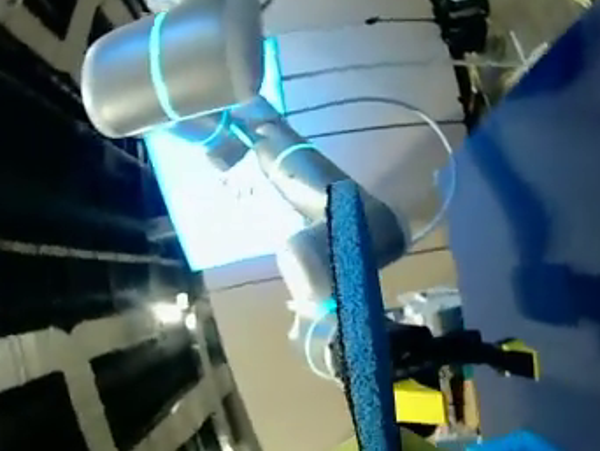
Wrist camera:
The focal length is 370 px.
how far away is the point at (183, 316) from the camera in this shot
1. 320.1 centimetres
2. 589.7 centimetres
2

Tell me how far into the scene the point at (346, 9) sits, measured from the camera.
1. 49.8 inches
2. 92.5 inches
2

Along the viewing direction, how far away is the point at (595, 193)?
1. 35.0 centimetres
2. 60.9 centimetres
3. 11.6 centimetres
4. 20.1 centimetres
1

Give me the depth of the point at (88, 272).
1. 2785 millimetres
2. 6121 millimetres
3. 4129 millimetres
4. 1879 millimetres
3

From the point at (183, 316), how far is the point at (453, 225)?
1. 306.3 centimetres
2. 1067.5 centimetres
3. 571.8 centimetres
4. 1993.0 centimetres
3

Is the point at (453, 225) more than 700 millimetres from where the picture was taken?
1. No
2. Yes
2

